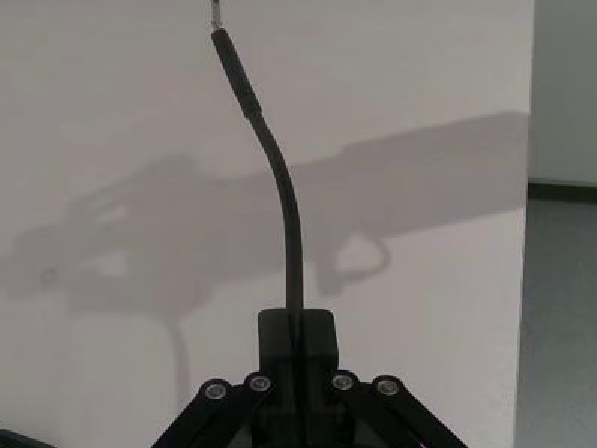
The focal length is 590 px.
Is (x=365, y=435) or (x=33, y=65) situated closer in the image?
(x=365, y=435)

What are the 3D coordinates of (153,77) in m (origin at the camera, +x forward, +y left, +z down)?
(0.404, 0.098, -0.099)

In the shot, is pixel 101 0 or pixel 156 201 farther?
pixel 101 0

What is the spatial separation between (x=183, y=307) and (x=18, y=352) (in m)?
0.080

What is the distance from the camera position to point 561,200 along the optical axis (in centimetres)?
152.8

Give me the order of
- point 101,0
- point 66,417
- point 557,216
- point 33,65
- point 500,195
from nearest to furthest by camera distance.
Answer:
point 66,417
point 500,195
point 33,65
point 101,0
point 557,216

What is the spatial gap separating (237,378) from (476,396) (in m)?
0.106

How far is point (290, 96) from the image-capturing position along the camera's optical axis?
37.7 cm

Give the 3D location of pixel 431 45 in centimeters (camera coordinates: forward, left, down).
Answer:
(40.2, -8.7, -11.8)

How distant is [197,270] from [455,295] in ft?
0.423

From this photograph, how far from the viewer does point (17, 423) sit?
0.810ft

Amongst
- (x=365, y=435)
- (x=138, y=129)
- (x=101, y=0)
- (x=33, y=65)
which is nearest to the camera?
(x=365, y=435)

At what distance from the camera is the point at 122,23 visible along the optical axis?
446 mm

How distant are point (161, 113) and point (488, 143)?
0.201m

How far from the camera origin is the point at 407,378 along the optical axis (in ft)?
0.861

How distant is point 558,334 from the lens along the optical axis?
50.67 inches

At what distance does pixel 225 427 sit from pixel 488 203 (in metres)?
0.225

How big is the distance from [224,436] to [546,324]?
4.286 ft

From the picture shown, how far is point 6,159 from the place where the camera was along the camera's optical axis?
35.0cm

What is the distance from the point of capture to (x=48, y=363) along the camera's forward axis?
10.44 inches

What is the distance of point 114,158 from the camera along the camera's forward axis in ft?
1.157

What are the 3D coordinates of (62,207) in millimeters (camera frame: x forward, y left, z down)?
(327, 133, -9)

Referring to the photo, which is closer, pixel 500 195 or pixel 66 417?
pixel 66 417
